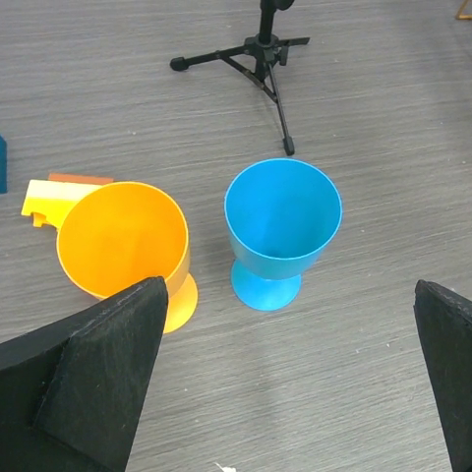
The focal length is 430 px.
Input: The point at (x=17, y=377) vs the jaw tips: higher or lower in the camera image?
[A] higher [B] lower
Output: [B]
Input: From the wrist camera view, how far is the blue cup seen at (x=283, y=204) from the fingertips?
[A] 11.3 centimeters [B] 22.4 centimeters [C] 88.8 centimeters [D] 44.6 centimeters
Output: [B]
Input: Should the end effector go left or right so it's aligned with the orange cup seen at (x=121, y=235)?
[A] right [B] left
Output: [B]
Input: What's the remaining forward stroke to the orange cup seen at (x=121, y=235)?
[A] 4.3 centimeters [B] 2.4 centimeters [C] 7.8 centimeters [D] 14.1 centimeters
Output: [D]
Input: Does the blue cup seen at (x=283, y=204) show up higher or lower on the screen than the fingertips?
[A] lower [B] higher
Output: [B]
